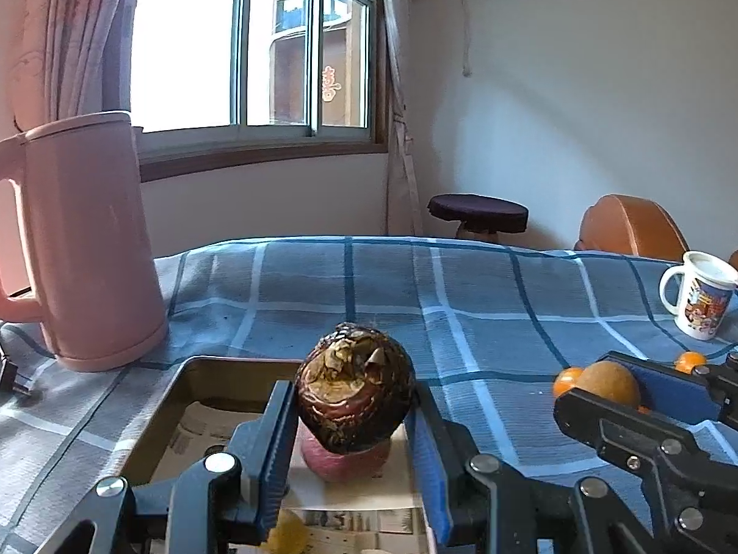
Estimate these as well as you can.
<question>The dark brown scaly fruit at column 355, row 388 stays put; if you carried the pink kettle there, would you move it right or left across the image?</question>
<answer>Right.</answer>
<question>Judging by depth from the camera, is the dark brown scaly fruit at column 355, row 388 farther or closer than the pink kettle?</question>
<answer>Closer.</answer>
<question>Is the dark brown scaly fruit at column 355, row 388 less than 1.6 centimetres wide? (yes/no)</question>
<answer>No.</answer>
<question>So in this shot, is the dark brown scaly fruit at column 355, row 388 right or left of the open metal tin at column 198, row 380?</question>
<answer>Right.</answer>
<question>The pink kettle is the goal: which vertical direction on screen gets the open metal tin at column 198, row 380 there?</question>
<answer>Up.</answer>
<question>Which is true of the dark brown scaly fruit at column 355, row 388 compared with the open metal tin at column 198, row 380: it is farther from the camera, or it is closer to the camera?</question>
<answer>Closer.</answer>
